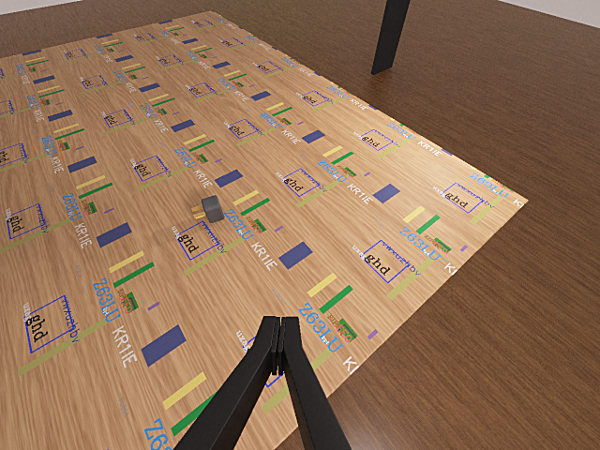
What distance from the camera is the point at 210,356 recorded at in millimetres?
289

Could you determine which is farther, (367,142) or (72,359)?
(367,142)

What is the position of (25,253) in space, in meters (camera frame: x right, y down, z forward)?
(-0.375, 0.039, 0.361)

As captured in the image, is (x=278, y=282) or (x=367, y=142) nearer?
(x=278, y=282)

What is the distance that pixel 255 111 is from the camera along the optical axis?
563mm

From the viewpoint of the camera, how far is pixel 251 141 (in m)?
0.505

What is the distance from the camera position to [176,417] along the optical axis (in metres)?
0.258

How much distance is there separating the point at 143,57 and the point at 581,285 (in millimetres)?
1805

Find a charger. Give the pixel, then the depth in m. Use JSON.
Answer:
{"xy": [210, 209], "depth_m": 0.366}

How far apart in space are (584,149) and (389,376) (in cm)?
190.2

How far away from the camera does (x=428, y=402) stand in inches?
34.48

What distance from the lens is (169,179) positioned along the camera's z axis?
0.444 meters

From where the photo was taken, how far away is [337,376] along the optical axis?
28.0 cm

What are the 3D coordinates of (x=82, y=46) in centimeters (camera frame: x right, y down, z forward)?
(-61.0, -50.0, 73.9)

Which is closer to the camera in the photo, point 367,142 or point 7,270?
point 7,270

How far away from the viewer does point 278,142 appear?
1.654 feet

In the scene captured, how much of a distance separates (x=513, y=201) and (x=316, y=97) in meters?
0.432

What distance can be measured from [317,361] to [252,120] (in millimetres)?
460
